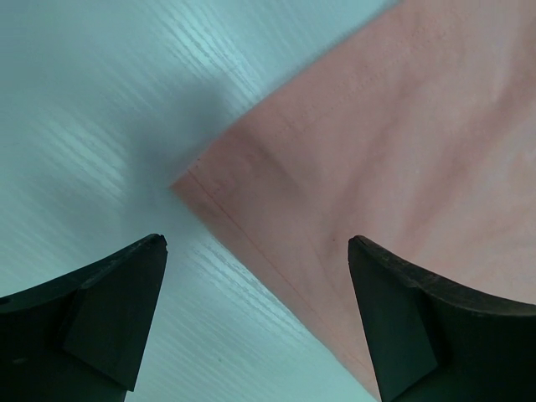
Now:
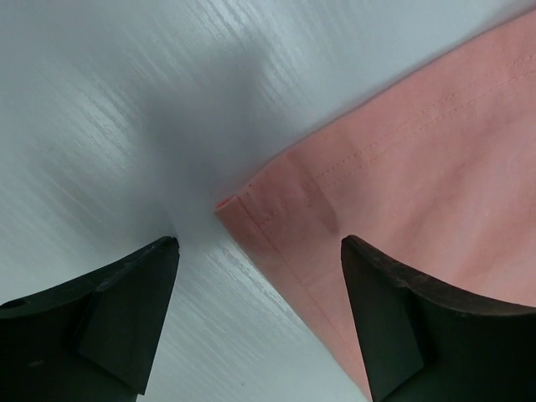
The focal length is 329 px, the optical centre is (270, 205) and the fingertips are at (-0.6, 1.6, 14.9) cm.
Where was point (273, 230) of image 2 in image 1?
[225, 199]
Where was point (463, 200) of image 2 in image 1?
[392, 160]
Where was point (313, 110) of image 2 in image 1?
[248, 89]
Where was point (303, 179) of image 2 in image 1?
[245, 152]
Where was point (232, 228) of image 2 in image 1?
[186, 199]
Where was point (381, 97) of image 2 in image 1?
[304, 74]
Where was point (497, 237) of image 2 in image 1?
[429, 191]
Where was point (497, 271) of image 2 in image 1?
[435, 222]
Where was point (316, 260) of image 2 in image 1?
[268, 226]
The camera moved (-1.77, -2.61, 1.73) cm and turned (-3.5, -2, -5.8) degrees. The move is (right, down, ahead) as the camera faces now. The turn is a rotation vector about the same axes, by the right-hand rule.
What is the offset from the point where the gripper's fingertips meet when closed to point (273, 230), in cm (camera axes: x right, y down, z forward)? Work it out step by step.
Match in image 1: (225, 199)
Lens distortion: small
Without the rotation = (225, 199) rotated by (3.5, 2, 5.8) degrees = (238, 175)
Parallax in y = 175 - 230 = -55 px
Pixels from centre = 175 - 205 = -30 px
Depth = (focal length * move down - pixels from centre * move ahead) / parallax = (329 * (-2.61) - (-30) * 1.73) / (-55) = (-858.69 - (-51.9)) / (-55) = -806.79 / (-55) = 14.7 cm
Right of the camera = (x - centre x) * depth / focal length = (273 - 270) * 14.7 / 329 = 0.1 cm
Down from the camera = (y - centre y) * depth / focal length = (230 - 205) * 14.7 / 329 = 1.1 cm
From the fingertips = (right, down, depth) - fingertips = (0.1, 1.1, 14.7) - (-0.6, 1.6, 14.9) = (0.7, -0.5, -0.2) cm
Between the fingers? yes
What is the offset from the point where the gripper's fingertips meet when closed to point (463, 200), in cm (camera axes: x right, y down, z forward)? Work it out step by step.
Match in image 1: (392, 160)
Lens distortion: small
Without the rotation = (392, 160) rotated by (3.5, 2, 5.8) degrees = (411, 152)
Parallax in x = 411 - 463 = -52 px
Pixels from centre = 411 - 270 = 141 px
Depth = (focal length * move right - pixels from centre * move ahead) / parallax = (329 * (-1.77) - 141 * 1.73) / (-52) = (-582.33 - 243.93) / (-52) = -826.26 / (-52) = 15.9 cm
Right of the camera ≈ 9.5 cm
Down from the camera ≈ -0.3 cm
From the fingertips = (right, down, depth) - fingertips = (9.5, -0.3, 15.9) - (-0.6, 1.6, 14.9) = (10.1, -1.9, 1.0) cm
Between the fingers? no
